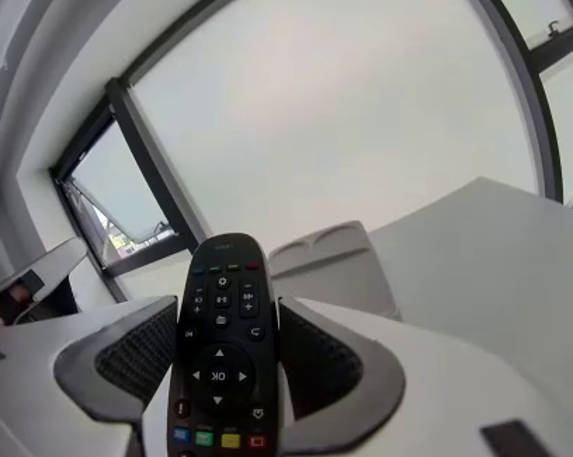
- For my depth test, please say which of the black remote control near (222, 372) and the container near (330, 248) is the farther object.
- the container
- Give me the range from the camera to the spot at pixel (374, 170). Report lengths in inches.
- ~31.0 in
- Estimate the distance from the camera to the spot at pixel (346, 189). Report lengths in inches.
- ~32.5 in
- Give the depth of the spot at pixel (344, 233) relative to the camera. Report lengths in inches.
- ~15.9 in
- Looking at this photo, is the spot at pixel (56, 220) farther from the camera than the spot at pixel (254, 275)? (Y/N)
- Y
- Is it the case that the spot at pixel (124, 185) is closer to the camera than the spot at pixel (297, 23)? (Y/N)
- N
